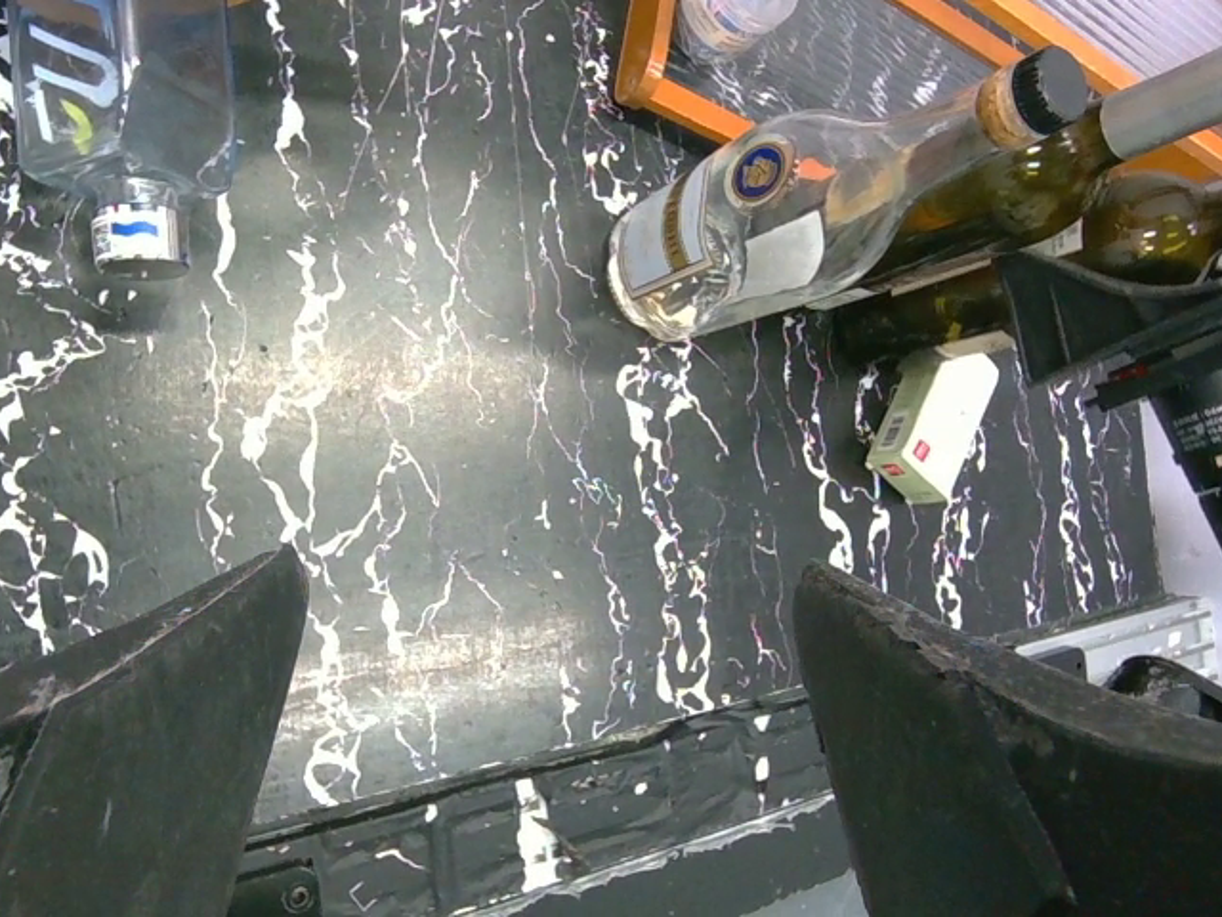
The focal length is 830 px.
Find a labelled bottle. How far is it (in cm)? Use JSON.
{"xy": [123, 62], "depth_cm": 29.1}
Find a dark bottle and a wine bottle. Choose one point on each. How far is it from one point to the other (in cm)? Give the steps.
Dark bottle: pixel (1001, 209), depth ≈ 38.4 cm
Wine bottle: pixel (764, 230), depth ≈ 37.9 cm
Offset across the image ≈ 11.4 cm
Depth offset = 38.4 − 37.9 = 0.5 cm
Straight-line distance = √(offset across the image² + depth offset²) = √(11.4² + 0.5²) = 11.4 cm
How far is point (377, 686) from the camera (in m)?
0.422
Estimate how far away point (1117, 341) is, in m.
0.388
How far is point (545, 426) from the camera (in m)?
0.472
